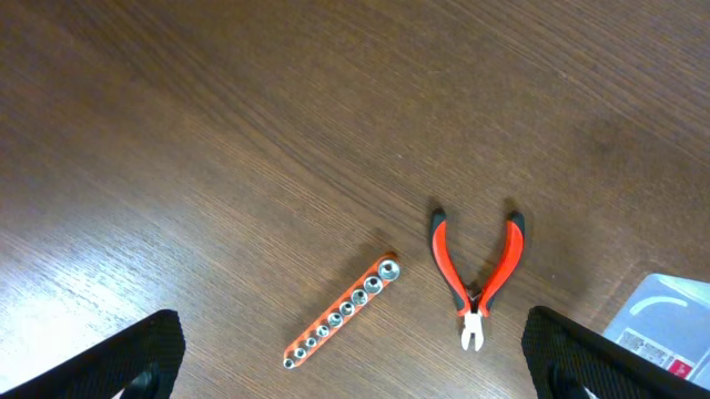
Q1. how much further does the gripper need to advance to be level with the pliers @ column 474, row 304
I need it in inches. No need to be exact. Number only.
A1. 6

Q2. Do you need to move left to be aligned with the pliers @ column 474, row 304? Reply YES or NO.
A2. NO.

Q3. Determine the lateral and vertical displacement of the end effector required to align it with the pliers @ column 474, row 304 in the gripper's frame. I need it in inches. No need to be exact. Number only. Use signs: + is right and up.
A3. [4, -5]

